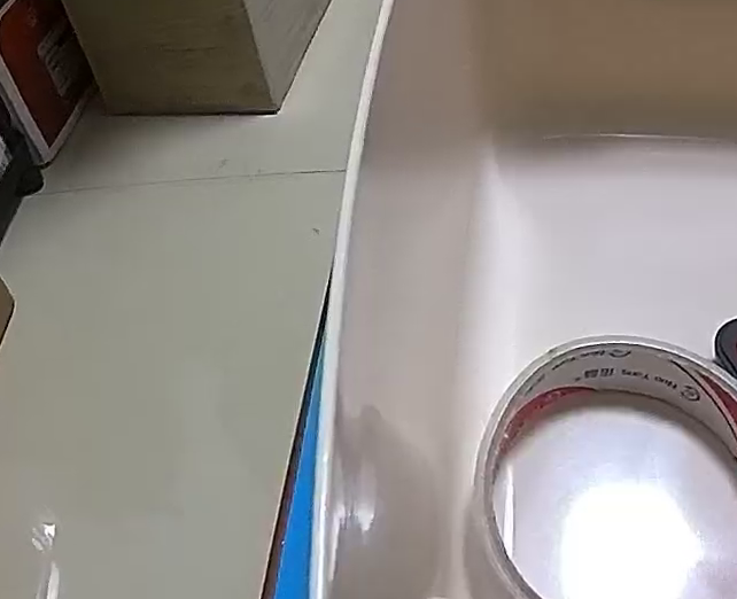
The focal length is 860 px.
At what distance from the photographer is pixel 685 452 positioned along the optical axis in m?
0.214

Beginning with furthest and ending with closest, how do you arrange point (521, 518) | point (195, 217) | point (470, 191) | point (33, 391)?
1. point (195, 217)
2. point (33, 391)
3. point (470, 191)
4. point (521, 518)

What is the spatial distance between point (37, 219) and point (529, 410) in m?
0.893

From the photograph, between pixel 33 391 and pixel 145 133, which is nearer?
pixel 33 391

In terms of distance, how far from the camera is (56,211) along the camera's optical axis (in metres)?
0.988

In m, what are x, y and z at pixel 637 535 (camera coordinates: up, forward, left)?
(-0.058, 0.203, -0.068)

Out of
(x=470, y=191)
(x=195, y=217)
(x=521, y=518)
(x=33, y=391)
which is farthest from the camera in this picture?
(x=195, y=217)

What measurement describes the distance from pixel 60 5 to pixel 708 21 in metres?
0.920

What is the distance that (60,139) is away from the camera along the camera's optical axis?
104.8 cm

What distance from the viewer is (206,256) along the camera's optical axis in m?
0.906

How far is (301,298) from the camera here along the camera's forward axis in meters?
0.852

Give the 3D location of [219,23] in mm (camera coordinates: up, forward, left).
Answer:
(317, 936, 167)

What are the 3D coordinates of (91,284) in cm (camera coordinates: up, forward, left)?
(2.2, 90.6, 30.1)

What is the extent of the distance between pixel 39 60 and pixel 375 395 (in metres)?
0.989

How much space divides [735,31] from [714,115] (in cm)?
3.3

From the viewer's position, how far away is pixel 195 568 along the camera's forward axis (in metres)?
0.692

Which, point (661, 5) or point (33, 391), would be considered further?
point (33, 391)

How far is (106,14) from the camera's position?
0.950 m

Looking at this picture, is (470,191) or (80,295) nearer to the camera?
(470,191)

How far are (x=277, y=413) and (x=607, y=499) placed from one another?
1.919 feet

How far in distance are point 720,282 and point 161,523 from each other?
588 mm

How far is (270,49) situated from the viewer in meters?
0.989

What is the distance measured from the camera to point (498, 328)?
24.1 cm
